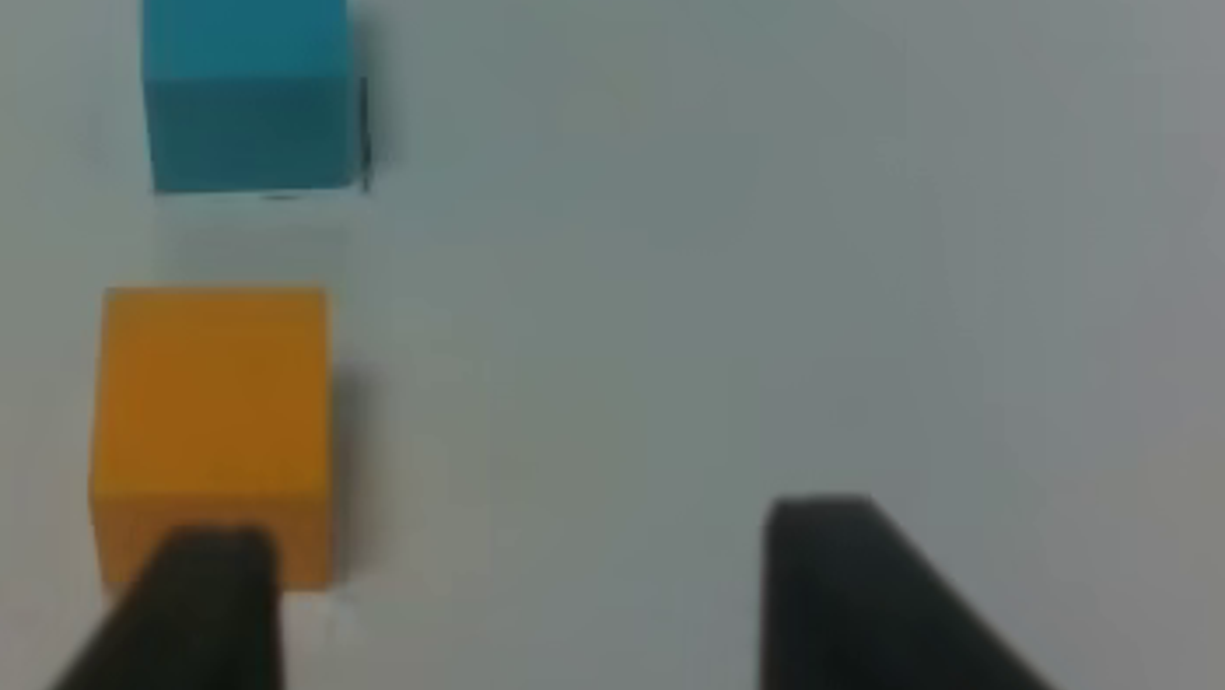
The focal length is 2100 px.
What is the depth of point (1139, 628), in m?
0.374
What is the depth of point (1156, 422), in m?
0.401
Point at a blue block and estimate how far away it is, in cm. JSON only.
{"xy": [250, 33], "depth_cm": 40.5}
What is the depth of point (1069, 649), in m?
0.372
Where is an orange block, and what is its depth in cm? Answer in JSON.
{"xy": [208, 373], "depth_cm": 36.1}
